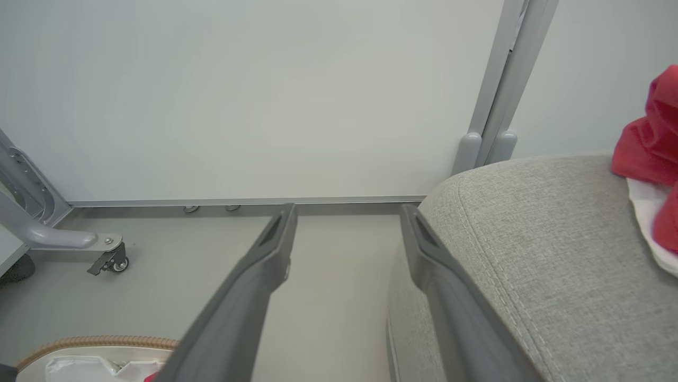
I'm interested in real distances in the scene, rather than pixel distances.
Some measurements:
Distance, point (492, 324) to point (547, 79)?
~51.6 centimeters
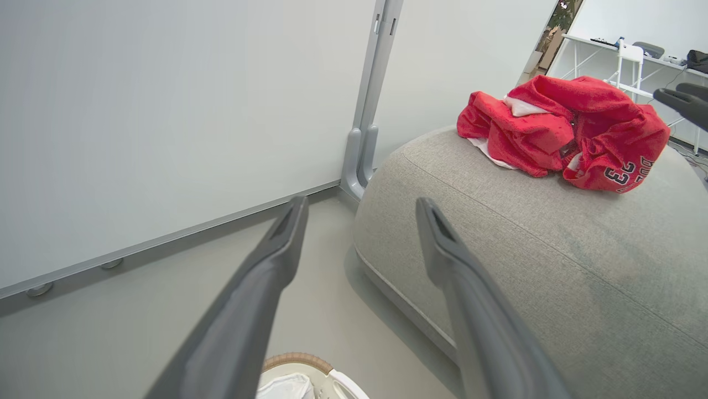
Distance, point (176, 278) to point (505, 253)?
~57.4 centimeters
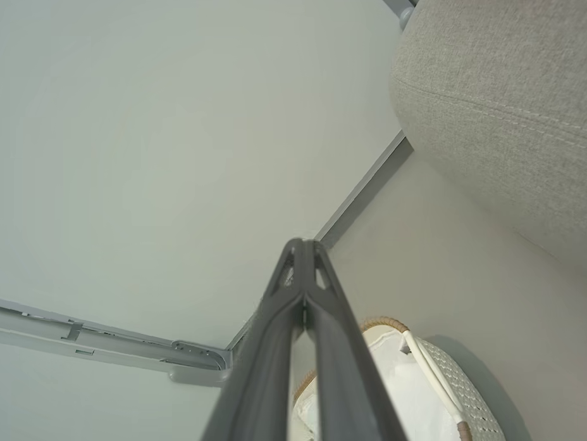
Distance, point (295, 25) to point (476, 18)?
~36.9 centimeters
